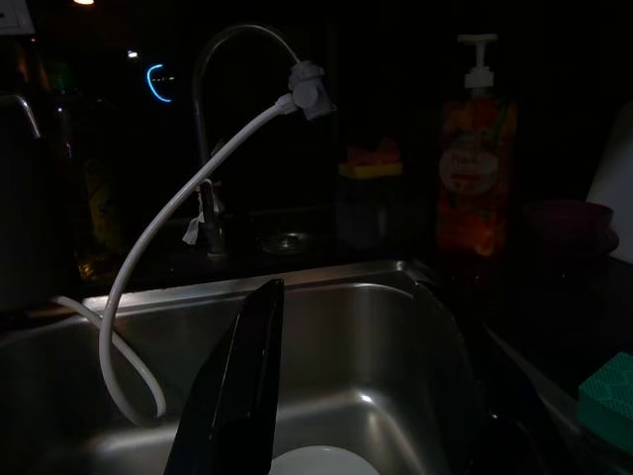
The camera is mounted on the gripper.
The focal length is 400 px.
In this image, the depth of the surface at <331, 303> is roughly 52.1 cm.
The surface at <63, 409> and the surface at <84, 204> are 24.3 cm apart.
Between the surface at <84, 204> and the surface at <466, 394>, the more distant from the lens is the surface at <84, 204>.
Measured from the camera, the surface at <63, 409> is 47.5 cm away.
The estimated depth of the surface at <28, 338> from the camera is 45.8 cm.
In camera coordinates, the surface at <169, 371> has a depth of 50.5 cm.
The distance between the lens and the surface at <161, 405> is 44.1 cm.
